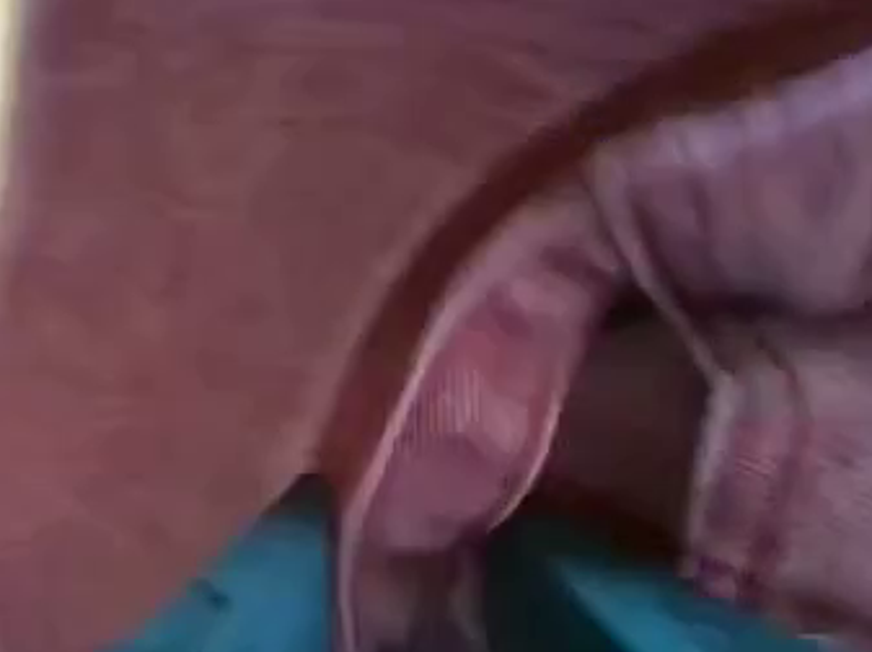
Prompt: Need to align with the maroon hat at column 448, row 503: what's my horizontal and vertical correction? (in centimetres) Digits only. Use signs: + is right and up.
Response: [0.2, 0.7]

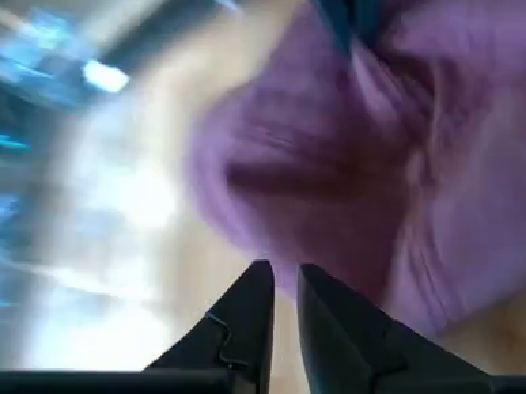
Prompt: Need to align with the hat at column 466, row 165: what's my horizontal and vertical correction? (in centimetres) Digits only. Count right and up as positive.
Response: [8.1, 0.9]

